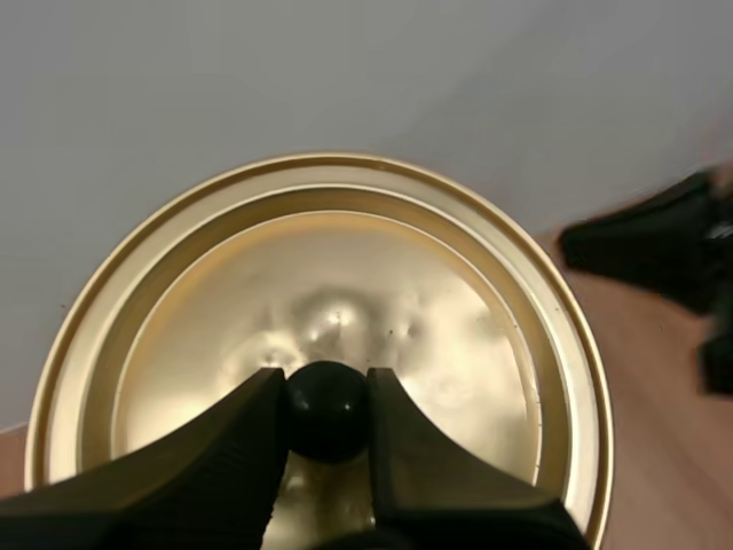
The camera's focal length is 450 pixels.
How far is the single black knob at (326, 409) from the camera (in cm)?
11.6
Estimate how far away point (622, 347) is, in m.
0.431
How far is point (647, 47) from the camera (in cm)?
31.9
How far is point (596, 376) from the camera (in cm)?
13.7
